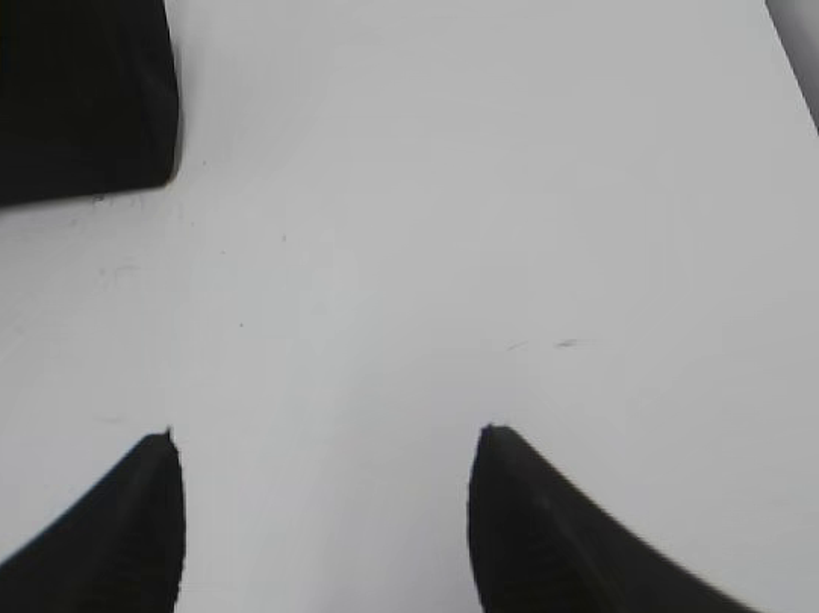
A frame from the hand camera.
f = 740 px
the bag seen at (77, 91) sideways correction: Left 13.0 cm
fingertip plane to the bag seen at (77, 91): 32.6 cm
